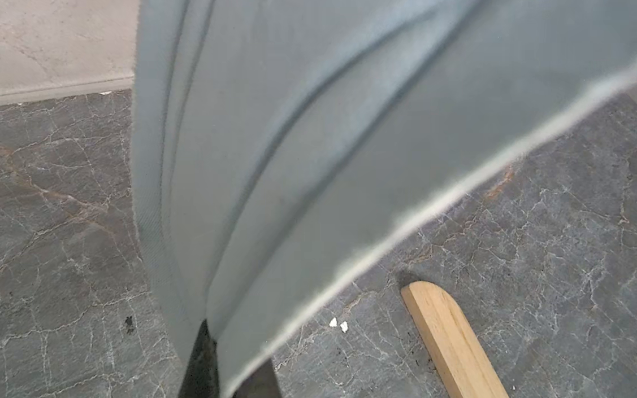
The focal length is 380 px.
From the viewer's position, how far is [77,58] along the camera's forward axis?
26.4 centimetres

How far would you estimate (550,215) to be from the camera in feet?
1.276

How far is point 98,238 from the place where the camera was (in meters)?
0.232

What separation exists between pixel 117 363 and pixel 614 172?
475 millimetres

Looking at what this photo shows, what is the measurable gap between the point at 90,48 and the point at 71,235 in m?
0.144

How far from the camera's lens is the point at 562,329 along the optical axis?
33.6 centimetres

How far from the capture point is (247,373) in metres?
0.076

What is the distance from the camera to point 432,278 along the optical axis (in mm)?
314

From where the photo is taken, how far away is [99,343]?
0.210 meters

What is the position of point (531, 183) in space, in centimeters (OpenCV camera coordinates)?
(18.6, -1.8, 40.0)

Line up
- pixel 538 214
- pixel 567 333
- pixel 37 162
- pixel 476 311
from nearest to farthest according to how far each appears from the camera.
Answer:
pixel 37 162
pixel 476 311
pixel 567 333
pixel 538 214

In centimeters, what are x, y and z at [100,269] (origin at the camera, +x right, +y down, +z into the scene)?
(-13.7, 4.3, 22.5)

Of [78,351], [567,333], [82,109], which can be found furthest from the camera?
[567,333]

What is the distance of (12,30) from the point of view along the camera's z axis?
0.220 m

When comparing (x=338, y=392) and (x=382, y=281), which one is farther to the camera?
(x=382, y=281)

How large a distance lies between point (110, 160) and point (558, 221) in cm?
37.8

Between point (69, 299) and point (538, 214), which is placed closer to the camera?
point (69, 299)

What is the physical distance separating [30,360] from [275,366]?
5.46 inches

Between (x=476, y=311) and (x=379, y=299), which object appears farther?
(x=476, y=311)

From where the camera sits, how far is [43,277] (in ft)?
0.690

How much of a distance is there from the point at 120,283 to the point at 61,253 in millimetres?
42

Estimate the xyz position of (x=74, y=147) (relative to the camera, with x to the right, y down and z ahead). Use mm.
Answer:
(-179, -34, 249)

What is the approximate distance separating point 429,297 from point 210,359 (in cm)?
23.1
